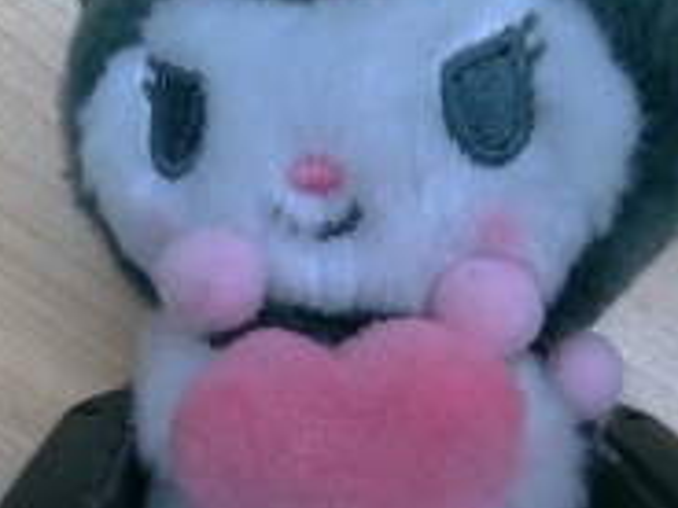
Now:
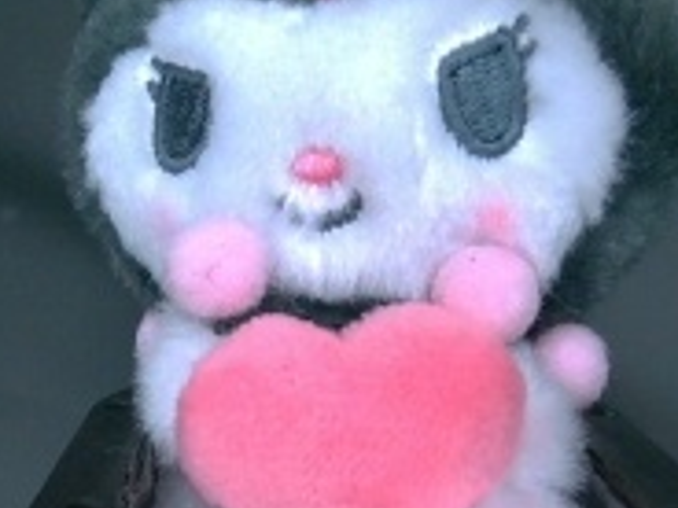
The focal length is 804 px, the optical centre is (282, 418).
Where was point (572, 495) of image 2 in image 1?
on the gripper
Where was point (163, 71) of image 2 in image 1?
moved
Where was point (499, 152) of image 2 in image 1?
moved
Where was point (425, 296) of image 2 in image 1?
moved
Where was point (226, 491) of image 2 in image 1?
moved
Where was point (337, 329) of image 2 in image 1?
moved
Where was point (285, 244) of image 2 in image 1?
moved
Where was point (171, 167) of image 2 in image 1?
moved
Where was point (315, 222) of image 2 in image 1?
moved
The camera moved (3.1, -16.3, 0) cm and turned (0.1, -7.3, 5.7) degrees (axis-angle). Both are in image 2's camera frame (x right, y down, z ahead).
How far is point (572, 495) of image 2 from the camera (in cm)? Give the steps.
Same point in image 1: it moves with the camera, so can't triangulate
Estimated depth ~ 8.1 cm
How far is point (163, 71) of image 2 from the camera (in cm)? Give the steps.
Same point in image 1: it moved, so can't triangulate
Estimated depth ~ 7.2 cm
